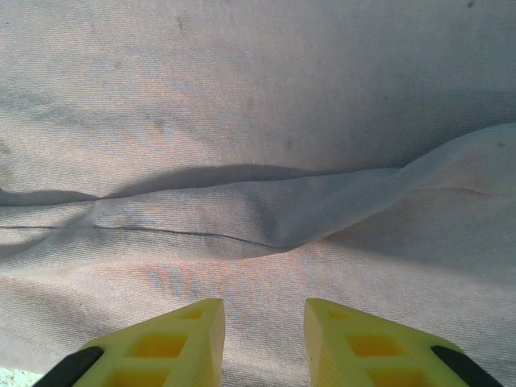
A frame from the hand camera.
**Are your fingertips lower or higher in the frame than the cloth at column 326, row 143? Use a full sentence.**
In the frame, the fingertips appear lower than the cloth at column 326, row 143.

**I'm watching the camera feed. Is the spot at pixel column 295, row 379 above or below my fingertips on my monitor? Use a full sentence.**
The spot at pixel column 295, row 379 appears below the fingertips in the photo.

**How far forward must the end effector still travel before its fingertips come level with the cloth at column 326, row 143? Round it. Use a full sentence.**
Only counting the approach direction, the cloth at column 326, row 143 is forward of the fingertip plane by 0.05m.

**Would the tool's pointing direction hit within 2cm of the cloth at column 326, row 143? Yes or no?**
No

